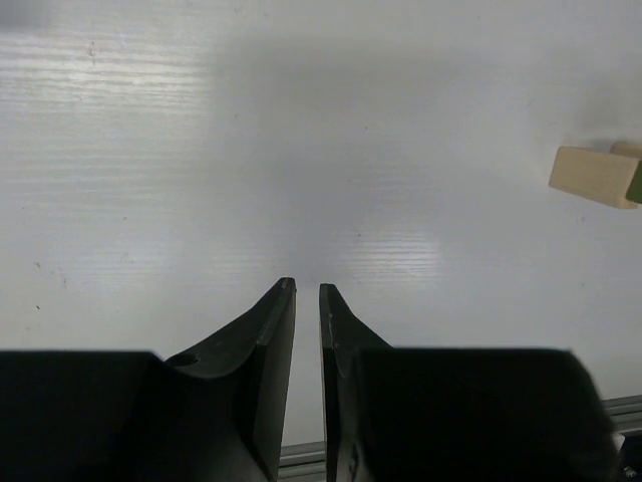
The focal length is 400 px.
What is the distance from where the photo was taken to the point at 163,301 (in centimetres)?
25.8

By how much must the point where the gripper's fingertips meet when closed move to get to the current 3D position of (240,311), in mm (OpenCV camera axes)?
(-50, 30, 123)

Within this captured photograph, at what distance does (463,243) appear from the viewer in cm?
29.2

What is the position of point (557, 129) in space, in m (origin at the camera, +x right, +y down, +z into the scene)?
(0.166, -0.081, 0.274)

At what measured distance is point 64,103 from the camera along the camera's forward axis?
0.676 ft

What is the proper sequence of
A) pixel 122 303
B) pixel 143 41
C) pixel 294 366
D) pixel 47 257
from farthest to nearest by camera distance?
1. pixel 294 366
2. pixel 122 303
3. pixel 47 257
4. pixel 143 41

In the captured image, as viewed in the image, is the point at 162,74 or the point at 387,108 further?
the point at 387,108

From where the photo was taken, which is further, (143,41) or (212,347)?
(143,41)

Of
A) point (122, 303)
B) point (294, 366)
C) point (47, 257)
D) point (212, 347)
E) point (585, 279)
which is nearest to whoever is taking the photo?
point (212, 347)

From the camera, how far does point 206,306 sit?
0.872 feet

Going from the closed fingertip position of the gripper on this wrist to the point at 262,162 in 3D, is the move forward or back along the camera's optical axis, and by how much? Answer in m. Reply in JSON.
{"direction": "forward", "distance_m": 0.090}

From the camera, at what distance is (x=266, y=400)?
0.278ft

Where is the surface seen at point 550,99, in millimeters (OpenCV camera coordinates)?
(156, -98, 265)

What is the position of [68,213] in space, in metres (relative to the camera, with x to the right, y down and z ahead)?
(-0.146, -0.018, 0.226)

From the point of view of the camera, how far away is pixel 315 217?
260 millimetres

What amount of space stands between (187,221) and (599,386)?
1.373 feet

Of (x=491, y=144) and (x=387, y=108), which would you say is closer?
(x=387, y=108)

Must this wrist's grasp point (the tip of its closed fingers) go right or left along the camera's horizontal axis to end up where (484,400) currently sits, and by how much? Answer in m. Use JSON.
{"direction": "right", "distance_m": 0.019}

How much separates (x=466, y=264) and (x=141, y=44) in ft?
0.84

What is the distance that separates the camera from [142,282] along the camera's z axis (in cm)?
25.0

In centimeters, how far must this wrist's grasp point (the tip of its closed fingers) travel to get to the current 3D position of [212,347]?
6.9

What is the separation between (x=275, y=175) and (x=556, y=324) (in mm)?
280

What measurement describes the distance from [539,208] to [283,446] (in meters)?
0.28

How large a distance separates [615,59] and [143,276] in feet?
1.13

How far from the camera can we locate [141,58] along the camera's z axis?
0.21 m

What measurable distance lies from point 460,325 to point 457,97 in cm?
17.7

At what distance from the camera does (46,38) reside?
194 millimetres
